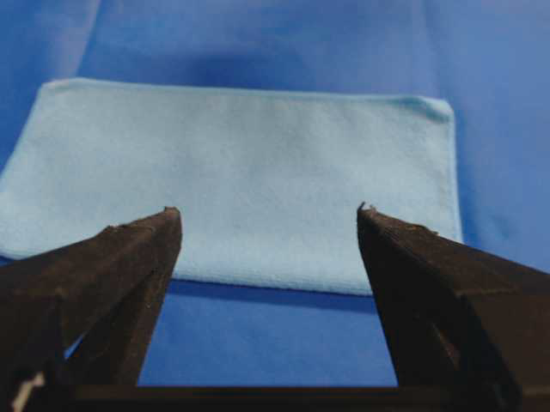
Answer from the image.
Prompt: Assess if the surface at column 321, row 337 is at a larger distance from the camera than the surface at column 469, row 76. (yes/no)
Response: No.

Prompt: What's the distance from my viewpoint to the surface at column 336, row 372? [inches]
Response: Roughly 11 inches.

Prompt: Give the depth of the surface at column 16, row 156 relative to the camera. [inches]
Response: Roughly 15 inches.

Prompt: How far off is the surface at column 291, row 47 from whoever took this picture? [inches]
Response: Roughly 17 inches.

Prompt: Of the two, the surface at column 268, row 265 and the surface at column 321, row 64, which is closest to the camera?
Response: The surface at column 268, row 265.

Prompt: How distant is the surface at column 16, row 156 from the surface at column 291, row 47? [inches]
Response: Roughly 9 inches.

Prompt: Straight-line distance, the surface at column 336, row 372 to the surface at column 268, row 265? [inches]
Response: Roughly 3 inches.

